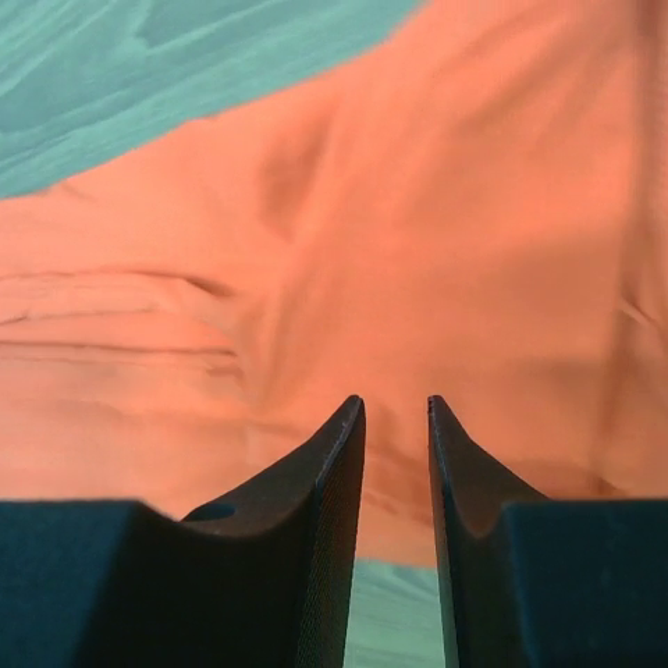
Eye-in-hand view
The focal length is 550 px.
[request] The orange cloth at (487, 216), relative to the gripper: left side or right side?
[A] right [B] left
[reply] [A]
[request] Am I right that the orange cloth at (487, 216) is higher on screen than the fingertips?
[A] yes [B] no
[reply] [A]
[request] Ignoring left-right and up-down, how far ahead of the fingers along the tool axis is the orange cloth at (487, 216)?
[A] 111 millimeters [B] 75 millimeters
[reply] [B]
